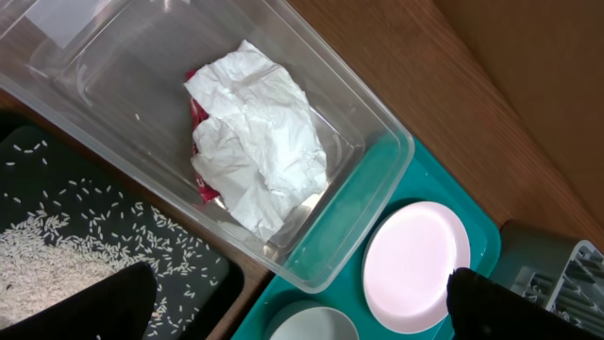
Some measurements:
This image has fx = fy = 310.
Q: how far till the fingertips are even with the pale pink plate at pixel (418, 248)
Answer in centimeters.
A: about 27.9 cm
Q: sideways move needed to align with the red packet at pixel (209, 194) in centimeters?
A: 9.1 cm to the left
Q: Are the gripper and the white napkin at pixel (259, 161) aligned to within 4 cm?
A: no
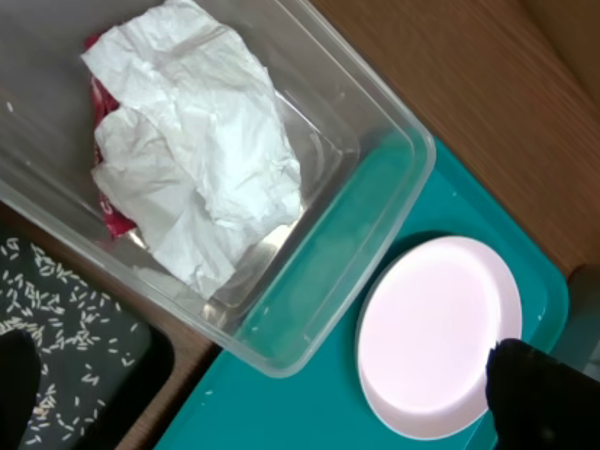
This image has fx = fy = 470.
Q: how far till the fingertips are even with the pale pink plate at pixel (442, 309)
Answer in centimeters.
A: about 27.9 cm
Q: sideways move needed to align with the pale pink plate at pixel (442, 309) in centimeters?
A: 16.7 cm to the right
